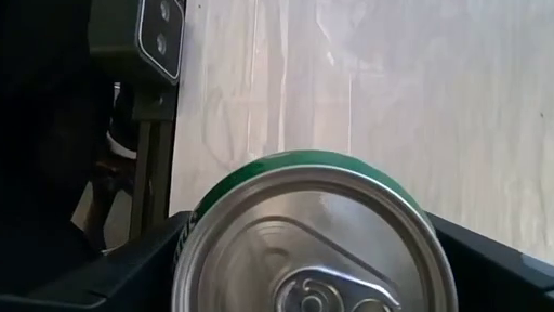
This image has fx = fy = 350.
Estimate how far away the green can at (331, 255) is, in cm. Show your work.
True size ≈ 5.4 cm
Opposite edges: (177, 255), (445, 255)
Apparent size = 445 − 177 = 268 px
Distance = focal length × true size / apparent size = 350 × 5.4 / 268 = 7.1 cm
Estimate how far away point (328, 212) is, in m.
0.072
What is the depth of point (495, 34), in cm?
19.5
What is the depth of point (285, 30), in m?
0.203
